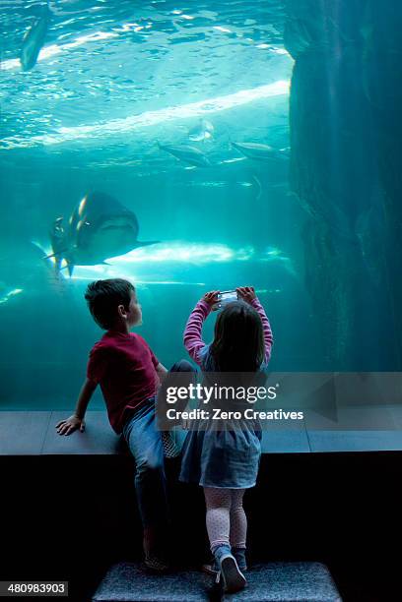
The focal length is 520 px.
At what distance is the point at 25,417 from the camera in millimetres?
2170

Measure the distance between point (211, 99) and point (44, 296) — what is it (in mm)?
4936

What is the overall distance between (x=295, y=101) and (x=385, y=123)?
1.60 metres

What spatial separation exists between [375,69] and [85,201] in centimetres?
370

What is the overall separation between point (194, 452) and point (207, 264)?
9315 millimetres

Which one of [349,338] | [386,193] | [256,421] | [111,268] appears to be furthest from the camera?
[111,268]

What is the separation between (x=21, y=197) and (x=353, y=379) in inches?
325

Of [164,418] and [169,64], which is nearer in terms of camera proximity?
[164,418]

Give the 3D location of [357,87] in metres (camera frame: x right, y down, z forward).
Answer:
(2.22, -3.04, 7.31)

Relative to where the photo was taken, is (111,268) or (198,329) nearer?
(198,329)

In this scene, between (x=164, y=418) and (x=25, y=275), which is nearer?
(x=164, y=418)

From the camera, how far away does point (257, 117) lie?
9992 mm

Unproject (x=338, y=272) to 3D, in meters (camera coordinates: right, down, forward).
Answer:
(1.92, -0.39, 7.20)

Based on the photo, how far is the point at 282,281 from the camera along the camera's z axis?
11.6 metres

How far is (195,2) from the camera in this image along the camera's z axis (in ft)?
26.1

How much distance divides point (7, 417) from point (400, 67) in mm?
5644

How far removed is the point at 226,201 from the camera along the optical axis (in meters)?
12.6

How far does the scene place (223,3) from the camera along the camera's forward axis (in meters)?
8.13

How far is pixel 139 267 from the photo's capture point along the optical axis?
29.7 feet

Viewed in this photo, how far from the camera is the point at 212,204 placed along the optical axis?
1289 cm

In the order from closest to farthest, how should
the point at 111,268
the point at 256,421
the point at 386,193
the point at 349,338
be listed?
the point at 256,421 < the point at 386,193 < the point at 349,338 < the point at 111,268

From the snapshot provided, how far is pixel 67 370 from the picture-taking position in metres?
10.1

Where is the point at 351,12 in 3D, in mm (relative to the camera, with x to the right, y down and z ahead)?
(1955, -3762, 6703)
